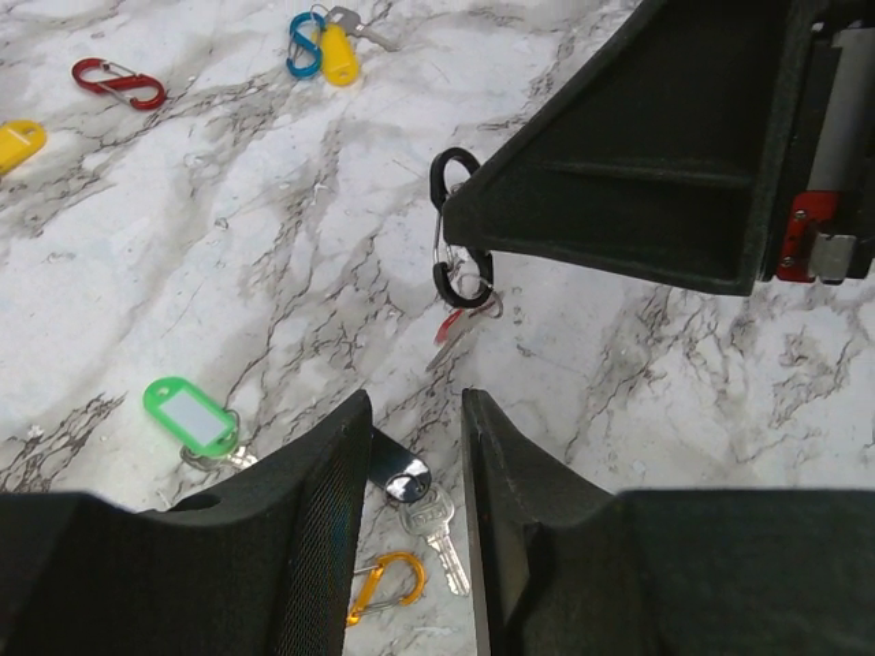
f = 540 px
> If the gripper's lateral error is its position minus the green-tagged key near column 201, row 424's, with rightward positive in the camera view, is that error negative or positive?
Positive.
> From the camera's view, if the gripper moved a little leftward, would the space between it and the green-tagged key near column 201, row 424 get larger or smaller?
Smaller.
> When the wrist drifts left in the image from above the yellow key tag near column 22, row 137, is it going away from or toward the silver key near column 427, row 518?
Away from.
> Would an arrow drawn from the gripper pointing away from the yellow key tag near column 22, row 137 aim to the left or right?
Right.
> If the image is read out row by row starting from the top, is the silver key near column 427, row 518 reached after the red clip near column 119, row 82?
Yes.
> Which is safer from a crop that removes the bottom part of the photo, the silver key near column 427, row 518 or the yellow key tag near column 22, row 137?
The yellow key tag.
